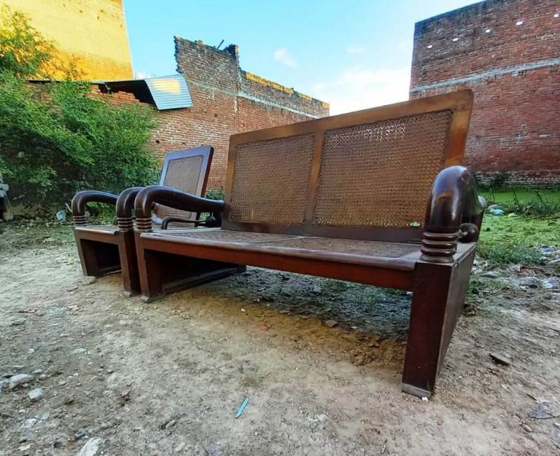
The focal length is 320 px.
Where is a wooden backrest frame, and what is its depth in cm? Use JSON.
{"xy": [351, 120], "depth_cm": 150.6}
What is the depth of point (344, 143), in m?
1.522
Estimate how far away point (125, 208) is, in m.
1.567
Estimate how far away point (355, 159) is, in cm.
148.3
